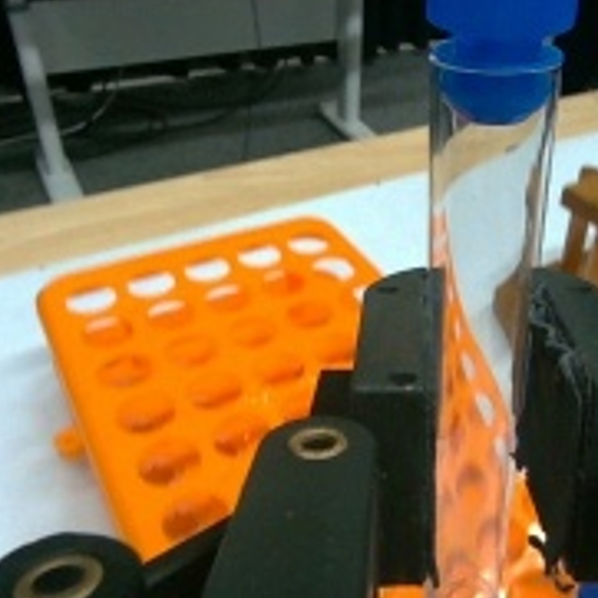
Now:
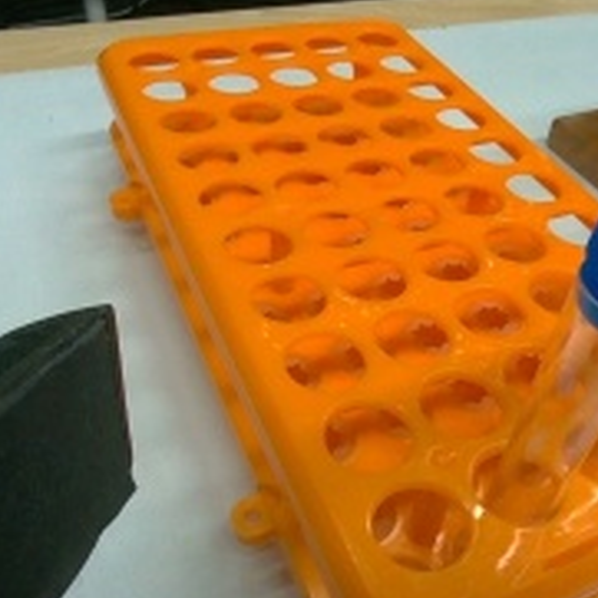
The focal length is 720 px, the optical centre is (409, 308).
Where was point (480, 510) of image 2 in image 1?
out of view
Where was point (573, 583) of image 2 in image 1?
out of view
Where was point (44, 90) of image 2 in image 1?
out of view
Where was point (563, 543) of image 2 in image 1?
out of view
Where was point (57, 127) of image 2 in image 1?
[2, 346]
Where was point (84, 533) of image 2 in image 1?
on the gripper
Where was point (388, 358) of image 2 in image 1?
out of view
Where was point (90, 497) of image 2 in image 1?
on the gripper
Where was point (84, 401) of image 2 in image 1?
on the gripper
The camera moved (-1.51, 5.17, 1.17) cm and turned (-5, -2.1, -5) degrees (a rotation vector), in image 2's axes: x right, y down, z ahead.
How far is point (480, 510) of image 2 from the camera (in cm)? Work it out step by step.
In image 1: out of view, so can't triangulate
Estimated depth ≈ 13.9 cm
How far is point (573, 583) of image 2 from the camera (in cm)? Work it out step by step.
In image 1: out of view, so can't triangulate
Estimated depth ≈ 13.4 cm
